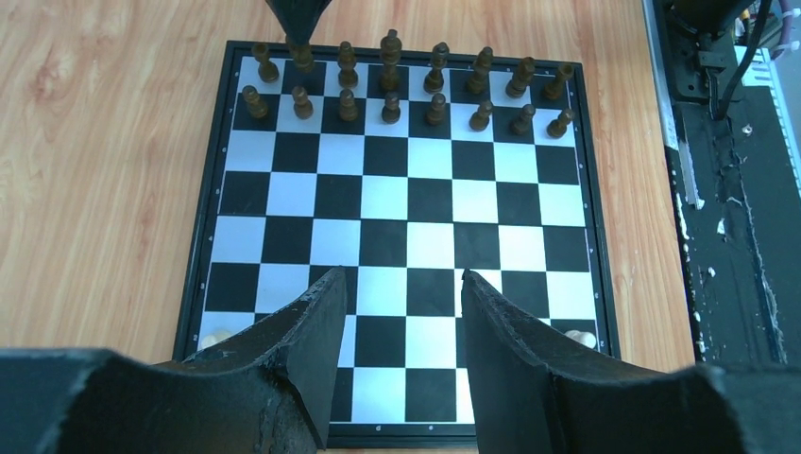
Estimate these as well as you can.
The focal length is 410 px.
I need to center on the small dark brown pawn at <479, 120>. Shift left or right? -> Right.
How far does the board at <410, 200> lie from the point of view of this shot, in centimeters? -> 31.9 cm.
Find the left/right offset of the board relative to the tips of the gripper. Give it in centimeters. -> Right: 0.3 cm.
